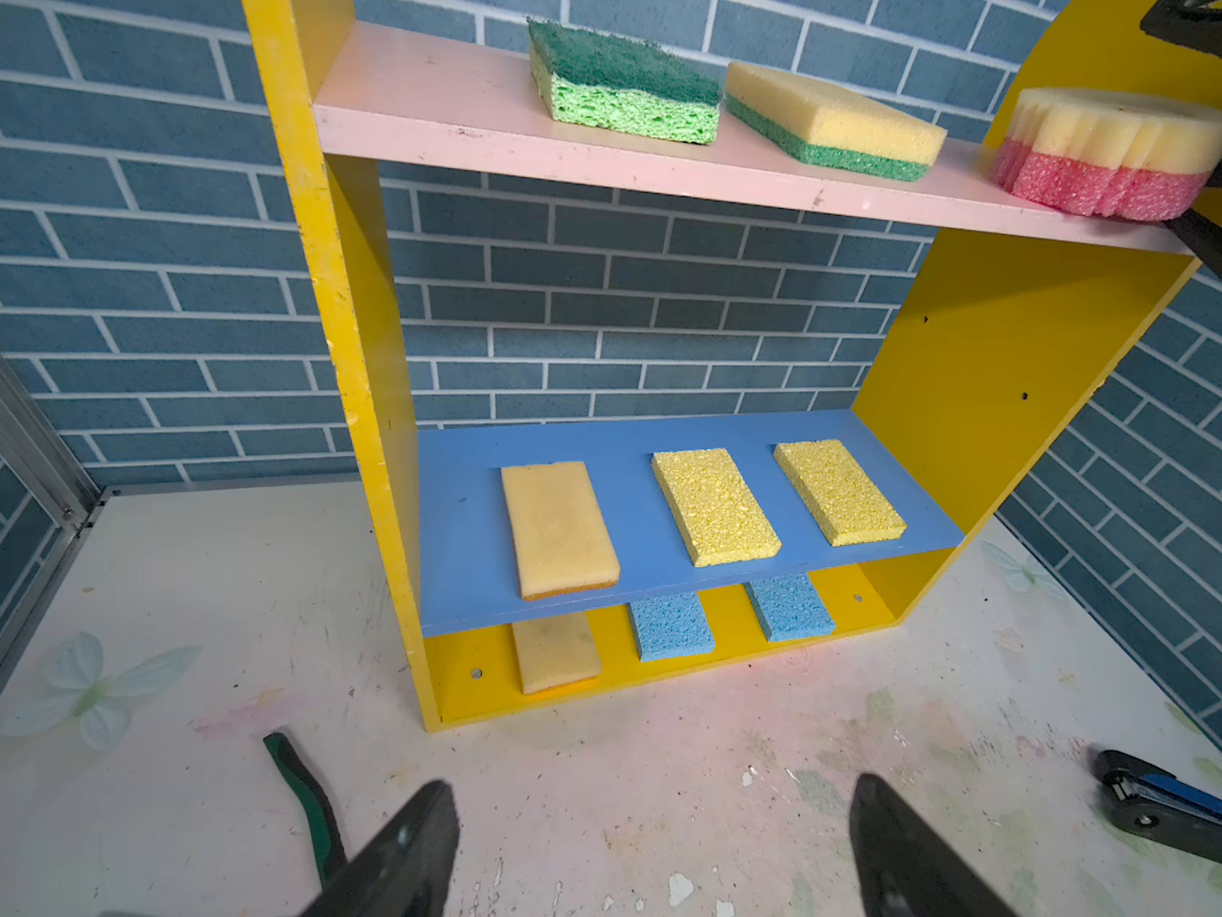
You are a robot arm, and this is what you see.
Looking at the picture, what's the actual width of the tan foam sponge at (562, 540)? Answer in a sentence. The estimated width of the tan foam sponge at (562, 540) is 6.8 centimeters.
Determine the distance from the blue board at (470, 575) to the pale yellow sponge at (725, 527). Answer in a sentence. Taking depth into account, the blue board at (470, 575) and the pale yellow sponge at (725, 527) are 20.3 centimeters apart.
